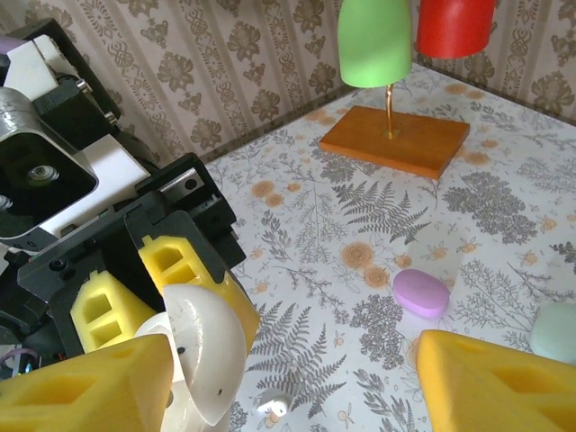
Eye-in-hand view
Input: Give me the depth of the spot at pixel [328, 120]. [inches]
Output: 27.2 inches
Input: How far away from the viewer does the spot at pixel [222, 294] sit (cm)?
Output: 13.3 centimetres
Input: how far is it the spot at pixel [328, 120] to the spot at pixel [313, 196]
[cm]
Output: 21.3 centimetres
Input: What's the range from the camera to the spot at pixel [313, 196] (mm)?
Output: 552 millimetres
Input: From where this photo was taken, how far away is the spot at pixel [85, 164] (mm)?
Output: 130 millimetres
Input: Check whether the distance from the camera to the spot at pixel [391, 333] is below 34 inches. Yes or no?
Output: yes
